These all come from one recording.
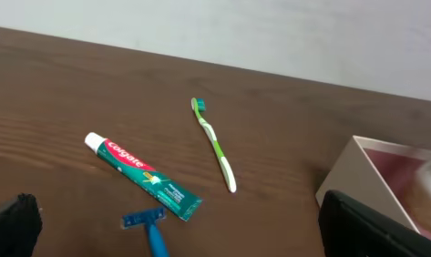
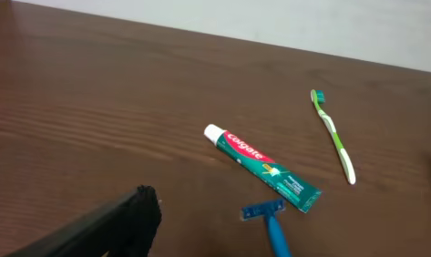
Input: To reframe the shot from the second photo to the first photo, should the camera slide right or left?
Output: right
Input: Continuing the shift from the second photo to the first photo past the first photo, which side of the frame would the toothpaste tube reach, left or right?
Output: left
